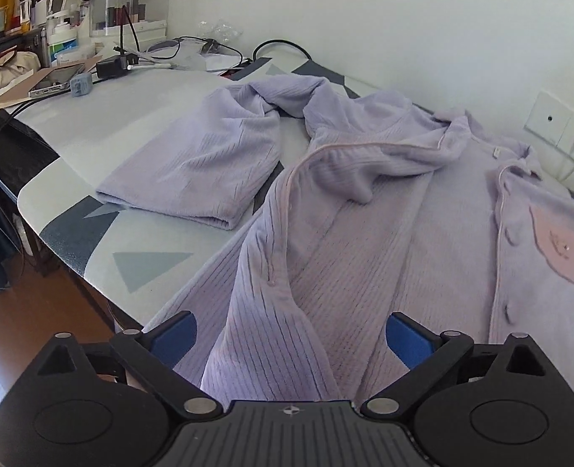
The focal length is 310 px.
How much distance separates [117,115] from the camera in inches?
13.64

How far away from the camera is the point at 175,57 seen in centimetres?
53.4

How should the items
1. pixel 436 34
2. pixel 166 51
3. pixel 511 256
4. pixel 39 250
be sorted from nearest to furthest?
pixel 511 256, pixel 436 34, pixel 166 51, pixel 39 250

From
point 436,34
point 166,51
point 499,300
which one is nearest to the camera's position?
point 499,300

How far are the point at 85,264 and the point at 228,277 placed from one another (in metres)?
0.117

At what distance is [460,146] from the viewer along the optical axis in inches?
13.23

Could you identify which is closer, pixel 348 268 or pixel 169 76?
pixel 348 268

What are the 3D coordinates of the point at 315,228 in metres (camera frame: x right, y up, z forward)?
(0.022, 0.004, 0.246)

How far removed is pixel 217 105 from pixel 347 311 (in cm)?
28.2

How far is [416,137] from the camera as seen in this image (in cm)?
39.6

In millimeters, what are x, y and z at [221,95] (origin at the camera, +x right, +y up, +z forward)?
(-83, 174, 365)

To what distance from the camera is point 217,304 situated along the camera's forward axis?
0.612 feet

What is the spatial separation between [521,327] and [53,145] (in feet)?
1.681

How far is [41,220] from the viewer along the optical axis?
233mm

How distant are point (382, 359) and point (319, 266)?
80 millimetres

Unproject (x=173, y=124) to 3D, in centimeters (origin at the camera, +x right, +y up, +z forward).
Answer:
(-13.1, 12.6, 33.2)

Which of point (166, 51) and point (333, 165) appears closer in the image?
point (333, 165)

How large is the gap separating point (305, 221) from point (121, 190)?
16.2 centimetres

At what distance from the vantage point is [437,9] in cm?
42.4

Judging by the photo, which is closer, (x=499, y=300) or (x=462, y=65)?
(x=499, y=300)

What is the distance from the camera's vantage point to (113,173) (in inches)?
10.15

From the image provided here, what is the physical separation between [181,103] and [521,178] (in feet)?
1.617

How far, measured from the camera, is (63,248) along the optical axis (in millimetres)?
216
